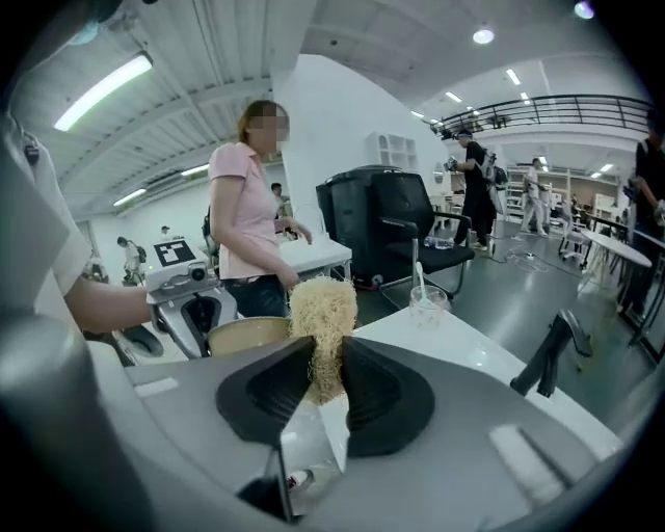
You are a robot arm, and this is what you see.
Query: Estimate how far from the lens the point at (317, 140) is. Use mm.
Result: Approximately 2049 mm.
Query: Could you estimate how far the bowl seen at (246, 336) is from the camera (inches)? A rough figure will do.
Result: Looks like 4 in.
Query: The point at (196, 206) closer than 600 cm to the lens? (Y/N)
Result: Y
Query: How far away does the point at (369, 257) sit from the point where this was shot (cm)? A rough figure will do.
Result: 133 cm from the camera.
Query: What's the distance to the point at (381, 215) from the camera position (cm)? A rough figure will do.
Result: Roughly 111 cm.
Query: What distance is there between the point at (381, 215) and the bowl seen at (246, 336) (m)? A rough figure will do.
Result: Estimated: 1.18 m.
